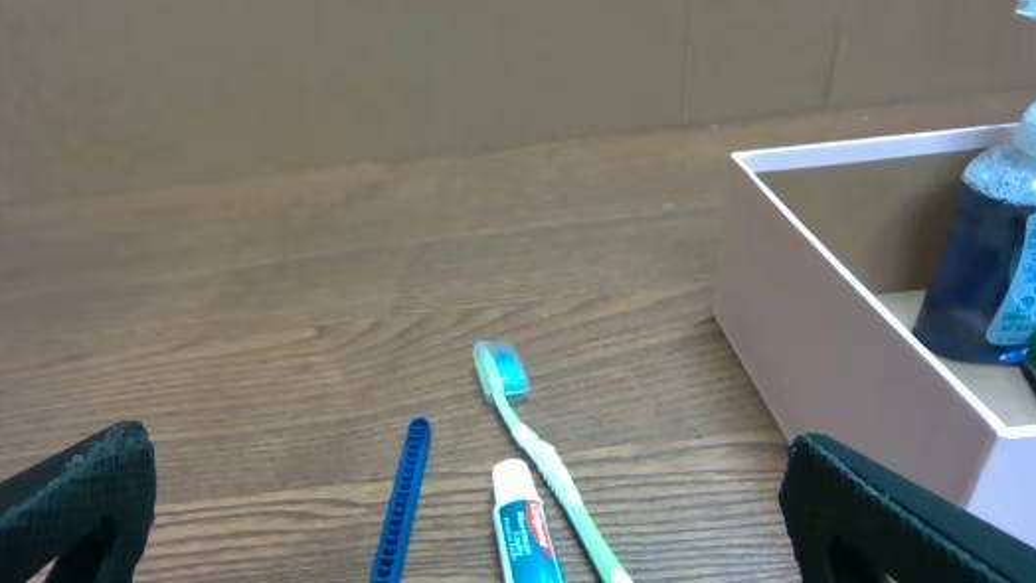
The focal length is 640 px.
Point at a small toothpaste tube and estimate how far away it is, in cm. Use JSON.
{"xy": [526, 552], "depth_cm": 23.7}
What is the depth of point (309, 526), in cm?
27.8
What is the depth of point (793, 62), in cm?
59.6
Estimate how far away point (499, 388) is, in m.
0.32
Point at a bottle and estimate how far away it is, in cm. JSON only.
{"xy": [1019, 279], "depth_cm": 29.1}
